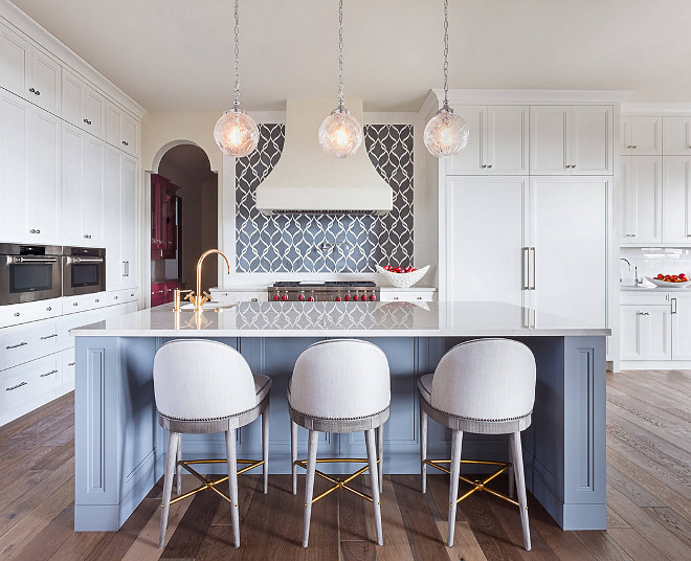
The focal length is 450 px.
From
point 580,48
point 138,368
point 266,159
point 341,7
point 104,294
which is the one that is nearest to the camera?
point 138,368

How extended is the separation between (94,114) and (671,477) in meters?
4.97

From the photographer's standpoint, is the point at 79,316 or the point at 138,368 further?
the point at 79,316

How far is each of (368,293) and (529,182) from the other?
1901 millimetres

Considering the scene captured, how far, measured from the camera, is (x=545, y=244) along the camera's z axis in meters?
4.43

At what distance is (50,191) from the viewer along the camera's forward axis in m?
3.44

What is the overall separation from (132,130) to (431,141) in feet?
12.0

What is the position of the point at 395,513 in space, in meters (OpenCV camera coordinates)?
(0.22, 1.03, 1.99)

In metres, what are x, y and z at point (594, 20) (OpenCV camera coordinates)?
(1.74, -1.82, 3.16)

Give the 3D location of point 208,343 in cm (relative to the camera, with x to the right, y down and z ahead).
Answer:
(-50, 23, 166)

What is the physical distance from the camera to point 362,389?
168cm

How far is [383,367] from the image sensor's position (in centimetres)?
173

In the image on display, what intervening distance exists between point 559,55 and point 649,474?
3149mm

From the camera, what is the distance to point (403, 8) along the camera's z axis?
9.80 ft

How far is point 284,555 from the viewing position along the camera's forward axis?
1703mm

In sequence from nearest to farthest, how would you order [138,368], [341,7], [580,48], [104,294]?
[138,368]
[341,7]
[580,48]
[104,294]

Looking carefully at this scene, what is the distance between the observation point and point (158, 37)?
3334mm

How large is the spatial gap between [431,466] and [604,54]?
3.52m

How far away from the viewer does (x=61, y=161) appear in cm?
357

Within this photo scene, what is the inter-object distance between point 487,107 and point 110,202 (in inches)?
148

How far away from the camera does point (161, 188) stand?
541cm

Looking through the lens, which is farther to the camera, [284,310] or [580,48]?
[580,48]
